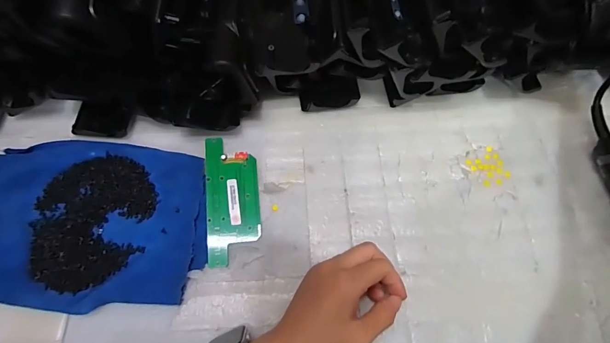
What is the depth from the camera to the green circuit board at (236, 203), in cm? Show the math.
Opposite edges: (221, 138), (224, 267)
True size parallel to the image plane ≈ 13.5 cm
Size in the image = √((224 − 221)² + (267 − 138)²) = 129 px
Focal length ≈ 370 px
Depth = focal length × true size / size in the image = 370 × 13.5 / 129 = 38.7 cm
